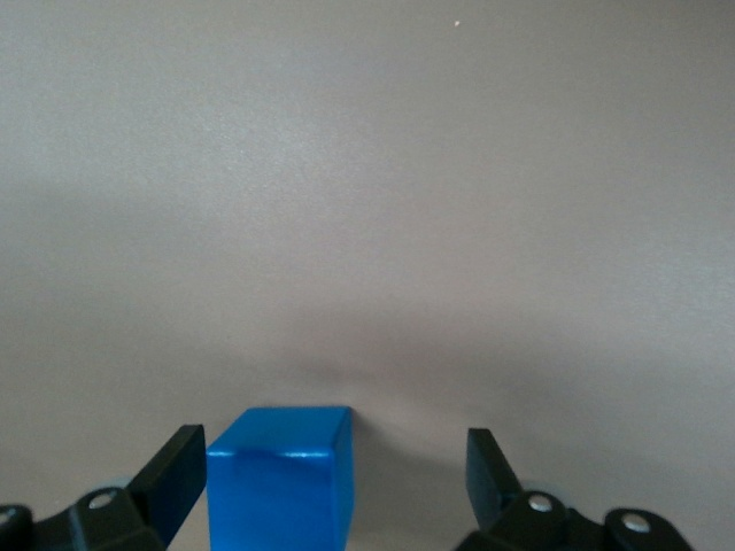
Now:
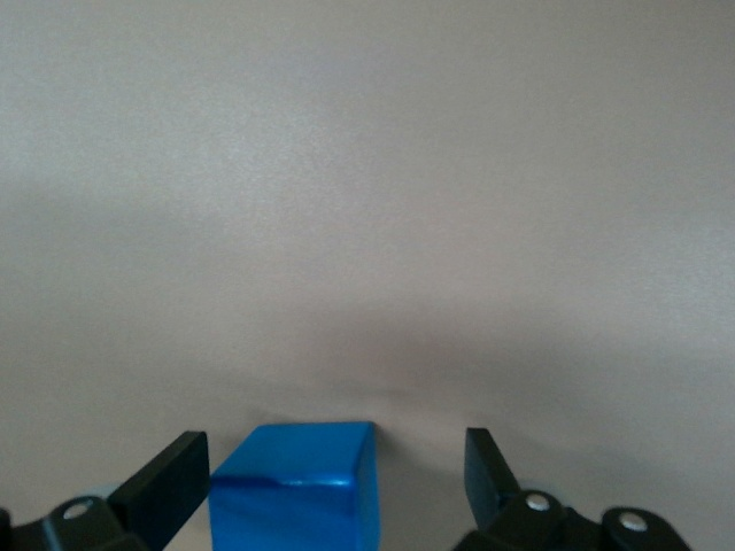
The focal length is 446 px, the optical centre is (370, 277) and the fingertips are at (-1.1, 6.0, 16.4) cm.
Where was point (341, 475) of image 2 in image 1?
[320, 449]
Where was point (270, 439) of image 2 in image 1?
[258, 419]
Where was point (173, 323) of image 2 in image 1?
[174, 314]
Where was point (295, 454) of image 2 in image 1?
[279, 431]
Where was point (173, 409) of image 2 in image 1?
[172, 391]
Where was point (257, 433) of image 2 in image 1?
[247, 414]
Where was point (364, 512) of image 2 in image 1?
[340, 482]
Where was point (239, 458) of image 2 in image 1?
[231, 435]
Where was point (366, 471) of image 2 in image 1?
[343, 448]
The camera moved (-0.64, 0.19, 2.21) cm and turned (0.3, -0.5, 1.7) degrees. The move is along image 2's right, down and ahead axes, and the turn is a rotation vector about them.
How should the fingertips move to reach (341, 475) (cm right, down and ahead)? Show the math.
Same point in image 1: (320, 449)
Lens distortion: small
Corrected for the turn = (320, 449) rotated by (-0.3, 0.5, -1.7) degrees = (329, 453)
Shift in y = 453 - 475 = -22 px
Pixels from centre = 453 - 277 = 176 px
Depth = (focal length * move down - pixels from centre * move ahead) / shift = (446 * 0.19 - 176 * 2.21) / (-22) = (84.74 - 388.96) / (-22) = -304.22 / (-22) = 13.8 cm
Right of the camera = (x - centre x) * depth / focal length = (341 - 370) * 13.8 / 446 = -0.9 cm
Down from the camera = (y - centre y) * depth / focal length = (475 - 277) * 13.8 / 446 = 6.1 cm
From the fingertips = (right, down, depth) - fingertips = (-0.9, 6.1, 13.8) - (-1.1, 6.0, 16.4) = (0.2, 0.1, -2.6) cm
Is that point where the fingertips would close? maybe
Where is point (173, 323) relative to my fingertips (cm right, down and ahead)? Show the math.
Same point in image 1: (174, 314)
Lens distortion: small
Corrected for the turn = (174, 314) rotated by (-0.3, 0.5, -1.7) degrees = (180, 322)
Shift in x = 180 - 173 = 7 px, too small to triangulate
Estimated depth: about 19.0 cm
Right of the camera = (x - centre x) * depth / focal length = (173 - 370) * 19.0 / 446 = -8.4 cm
Down from the camera = (y - centre y) * depth / focal length = (323 - 277) * 19.0 / 446 = 2.0 cm
From the fingertips = (right, down, depth) - fingertips = (-8.4, 2.0, 19.0) - (-1.1, 6.0, 16.4) = (-7.3, -4.0, 2.6) cm
Is that point where the fingertips would close? no
